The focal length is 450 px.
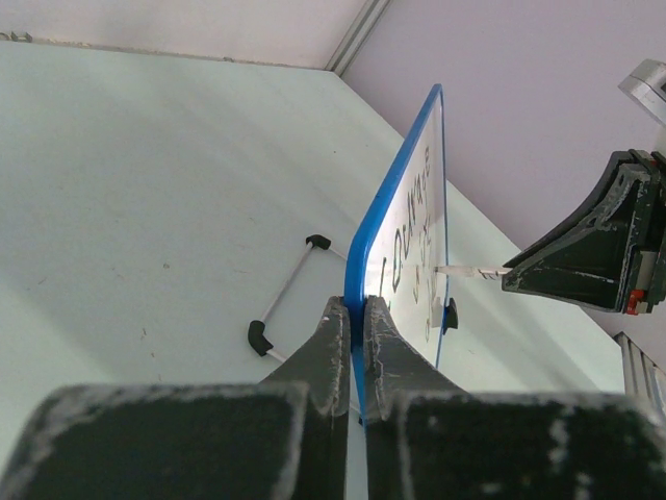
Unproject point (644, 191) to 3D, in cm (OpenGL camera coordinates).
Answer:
(19.3, 3.7, -26.2)

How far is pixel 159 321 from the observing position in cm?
29.0

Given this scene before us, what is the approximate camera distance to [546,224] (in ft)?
2.48

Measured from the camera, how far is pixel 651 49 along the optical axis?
2.007ft

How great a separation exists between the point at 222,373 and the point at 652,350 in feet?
2.59

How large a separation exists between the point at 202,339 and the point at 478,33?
680 millimetres

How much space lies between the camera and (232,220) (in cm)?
39.5

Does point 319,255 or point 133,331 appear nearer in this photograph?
point 133,331

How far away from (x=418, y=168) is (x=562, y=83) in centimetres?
58.3

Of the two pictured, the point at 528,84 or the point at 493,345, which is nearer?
the point at 493,345

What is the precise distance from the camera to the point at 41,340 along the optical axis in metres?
0.24

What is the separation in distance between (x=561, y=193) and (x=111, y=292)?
0.70 metres

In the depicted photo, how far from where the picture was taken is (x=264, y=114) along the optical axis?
1.853ft

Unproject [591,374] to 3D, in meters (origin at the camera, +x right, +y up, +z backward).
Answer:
(0.351, -0.169, -0.578)

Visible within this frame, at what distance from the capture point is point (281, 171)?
0.49 meters

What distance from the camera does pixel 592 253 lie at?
296 mm

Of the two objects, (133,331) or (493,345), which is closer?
(133,331)

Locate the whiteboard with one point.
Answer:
(412,188)
